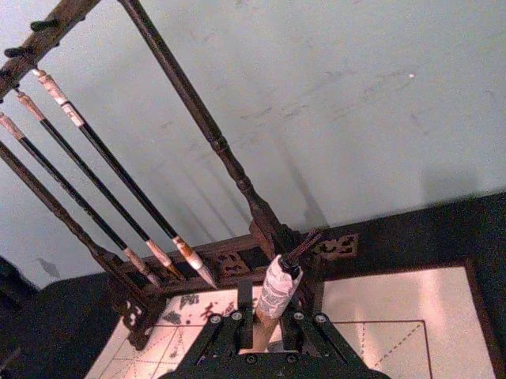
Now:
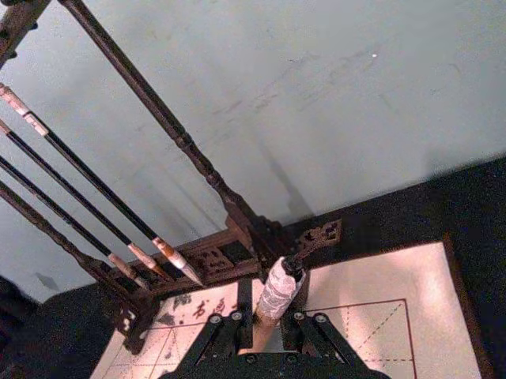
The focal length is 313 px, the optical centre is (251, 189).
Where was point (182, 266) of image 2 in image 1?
[198, 267]
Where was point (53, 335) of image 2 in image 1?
[52, 322]
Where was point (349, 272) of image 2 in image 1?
[365, 287]
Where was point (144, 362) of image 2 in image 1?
[148, 358]
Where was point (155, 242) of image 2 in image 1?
[175, 240]
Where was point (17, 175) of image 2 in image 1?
[45, 162]
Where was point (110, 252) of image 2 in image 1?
[126, 246]
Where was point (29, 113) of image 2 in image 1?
[67, 103]
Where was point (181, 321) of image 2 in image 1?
[188, 321]
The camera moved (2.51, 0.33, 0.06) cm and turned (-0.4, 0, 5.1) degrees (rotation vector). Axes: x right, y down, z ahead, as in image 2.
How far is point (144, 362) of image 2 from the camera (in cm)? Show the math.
Same point in image 1: (148, 358)
Lens distortion: small
With the camera's turn undone = (148, 358) rotated by (0.4, 0, -5.1) degrees = (164, 364)
Parallax in x = 164 - 144 = 20 px
Pixels from centre = 164 - 251 = -87 px
Depth = (focal length * move right - pixels from centre * move ahead) / parallax = (313 * 2.51 - (-87) * 0.06) / 20 = (785.63 - (-5.22)) / 20 = 790.85 / 20 = 39.5 cm
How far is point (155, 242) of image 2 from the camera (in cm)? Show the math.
Same point in image 1: (175, 240)
Lens distortion: small
With the camera's turn undone = (175, 240) rotated by (0.4, 0, -5.1) degrees = (180, 244)
Parallax in x = 180 - 155 = 25 px
Pixels from centre = 180 - 251 = -71 px
Depth = (focal length * move right - pixels from centre * move ahead) / parallax = (313 * 2.51 - (-71) * 0.06) / 25 = (785.63 - (-4.26)) / 25 = 789.89 / 25 = 31.6 cm
